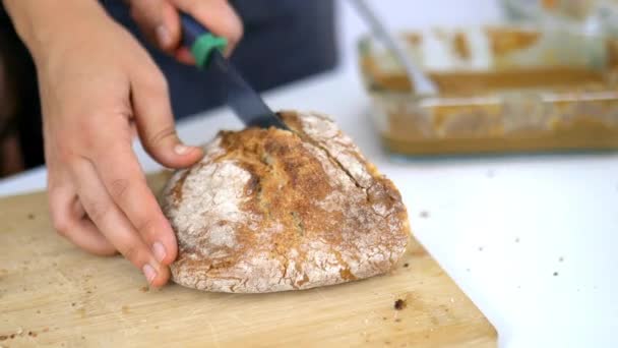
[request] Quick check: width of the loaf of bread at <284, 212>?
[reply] Close to 13.8cm.
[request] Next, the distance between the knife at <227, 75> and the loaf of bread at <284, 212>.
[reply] Somewhere around 11.1cm.
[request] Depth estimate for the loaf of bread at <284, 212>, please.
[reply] Roughly 60.5cm from the viewpoint.
